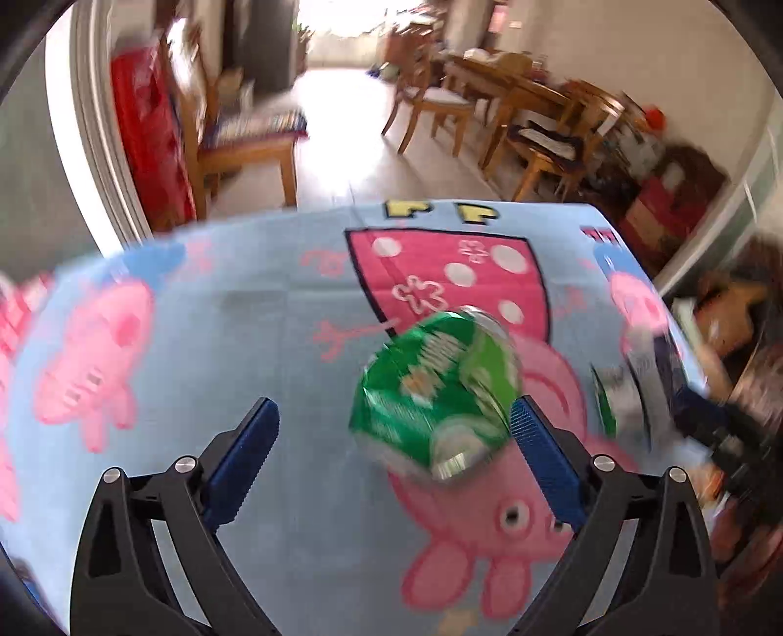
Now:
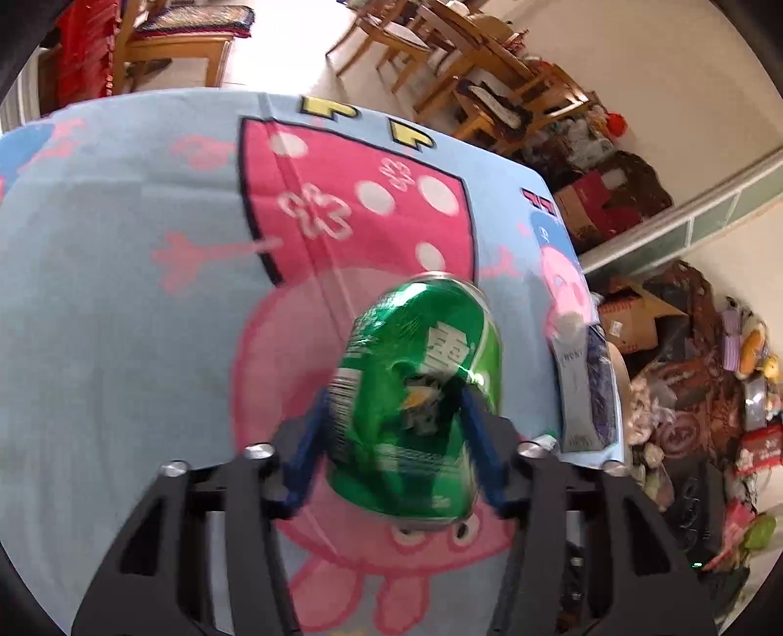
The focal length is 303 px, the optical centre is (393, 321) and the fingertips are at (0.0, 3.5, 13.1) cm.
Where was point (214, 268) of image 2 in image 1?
[357, 343]
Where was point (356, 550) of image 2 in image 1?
[469, 535]
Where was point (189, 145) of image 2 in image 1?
[312, 258]
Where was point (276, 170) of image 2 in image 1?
[383, 269]
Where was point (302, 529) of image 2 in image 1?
[428, 518]
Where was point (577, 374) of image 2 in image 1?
[653, 381]
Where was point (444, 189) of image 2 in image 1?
[512, 252]
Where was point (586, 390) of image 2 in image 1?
[662, 394]
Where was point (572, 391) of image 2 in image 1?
[651, 397]
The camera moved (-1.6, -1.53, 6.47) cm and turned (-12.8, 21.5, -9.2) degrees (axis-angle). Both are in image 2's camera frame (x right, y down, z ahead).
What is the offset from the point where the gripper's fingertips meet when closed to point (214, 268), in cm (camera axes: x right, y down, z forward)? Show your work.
In image 1: (357, 343)
Lens distortion: too large to triangulate
Depth ≈ 12.5 cm
Right of the camera ≈ -8.6 cm
Down from the camera ≈ -2.5 cm
From the fingertips = (right, down, depth) - fingertips = (-8.6, -2.5, 12.5) - (0.0, 3.5, 13.1) = (-8.6, -6.0, -0.6) cm
Between the fingers? no
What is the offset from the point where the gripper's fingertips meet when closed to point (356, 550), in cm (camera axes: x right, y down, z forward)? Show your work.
In image 1: (469, 535)
Lens distortion: significant, but it mostly cancels in the depth
Corrected for the turn = (469, 535) rotated by (12.8, -21.5, 9.2) degrees = (325, 445)
Parallax in y = 445 - 550 = -105 px
Pixels from centre = 445 - 321 = 124 px
Depth = (focal length * move down - pixels from centre * move ahead) / parallax = (303 * (-1.53) - 124 * 6.47) / (-105) = (-463.59 - 802.28) / (-105) = -1265.87 / (-105) = 12.1 cm
Right of the camera ≈ -1.9 cm
Down from the camera ≈ 11.6 cm
From the fingertips = (right, down, depth) - fingertips = (-1.9, 11.6, 12.1) - (0.0, 3.5, 13.1) = (-1.9, 8.1, -1.0) cm
Between the fingers? no
